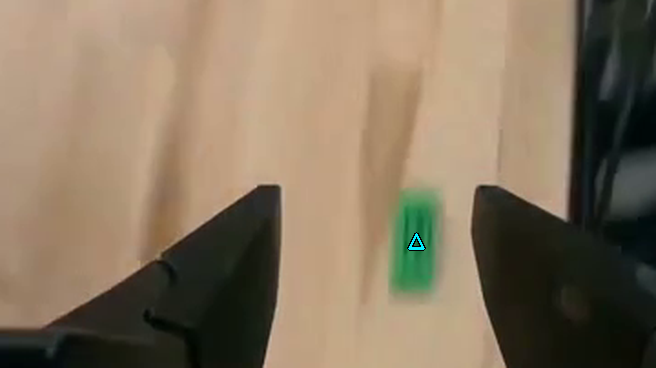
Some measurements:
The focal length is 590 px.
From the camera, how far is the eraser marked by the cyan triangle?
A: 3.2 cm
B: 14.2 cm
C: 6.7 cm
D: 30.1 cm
D
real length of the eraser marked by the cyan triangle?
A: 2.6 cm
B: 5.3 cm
B
